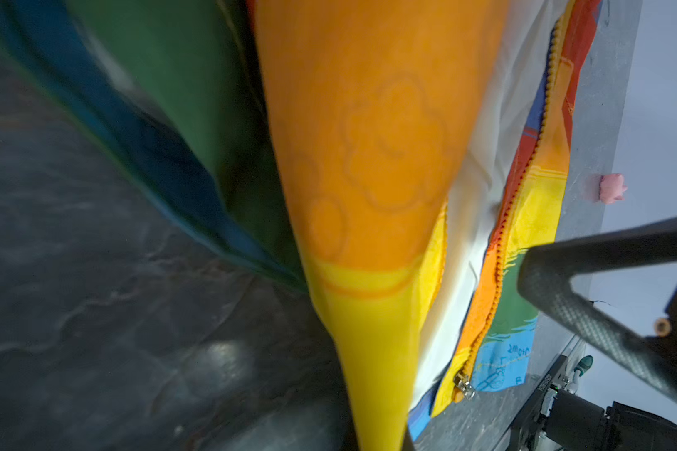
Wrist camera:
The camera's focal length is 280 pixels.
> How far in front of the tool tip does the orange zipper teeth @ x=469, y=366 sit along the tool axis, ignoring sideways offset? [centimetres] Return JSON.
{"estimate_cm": 7}
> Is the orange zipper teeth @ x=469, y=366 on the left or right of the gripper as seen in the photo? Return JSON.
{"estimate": "right"}
